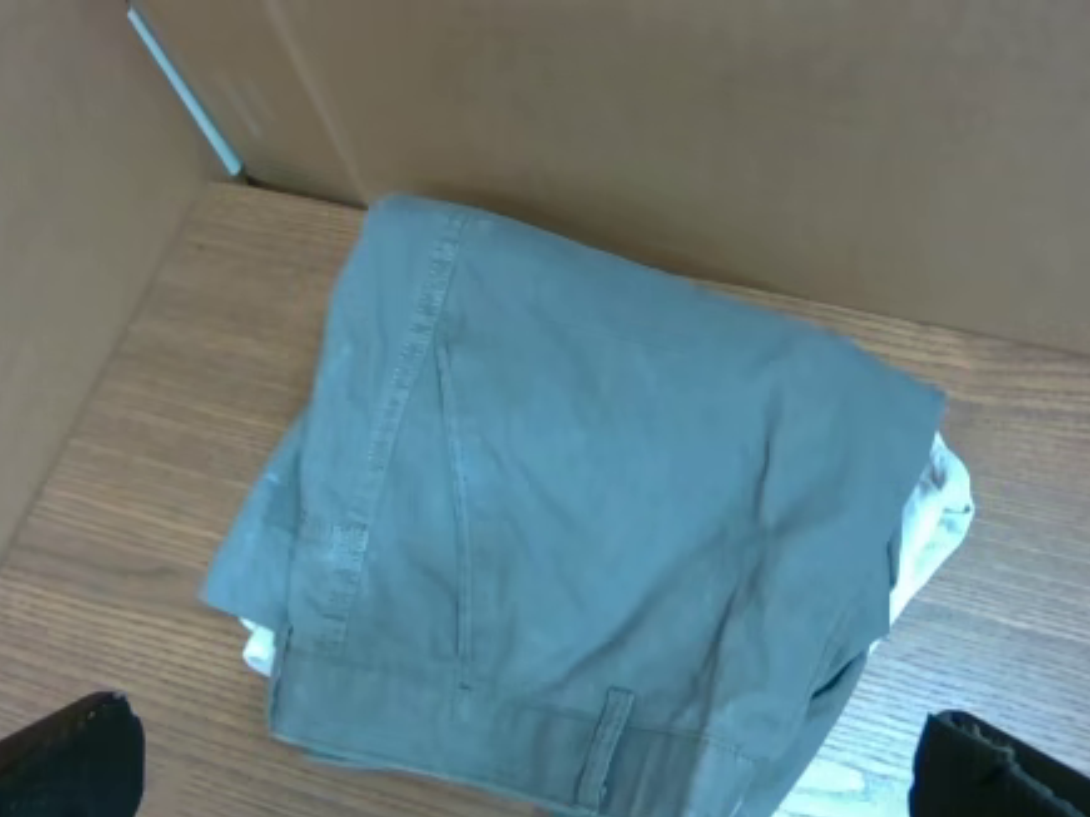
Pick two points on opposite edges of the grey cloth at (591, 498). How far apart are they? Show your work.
Actual size: about 24.1 cm
Edge pixels: (466, 782), (688, 283)
Size in the image = sqrt((688 - 466)^2 + (782 - 283)^2) = 546 px
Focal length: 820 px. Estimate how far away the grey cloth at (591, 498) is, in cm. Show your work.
Depth = focal length * actual size / size in the image = 820 * 24.1 / 546 = 36.2 cm
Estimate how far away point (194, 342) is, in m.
0.508
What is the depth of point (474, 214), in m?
0.384
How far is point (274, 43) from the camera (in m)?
0.414
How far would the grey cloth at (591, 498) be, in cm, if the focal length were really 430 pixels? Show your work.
Depth = focal length * actual size / size in the image = 430 * 24.1 / 546 = 19.0 cm
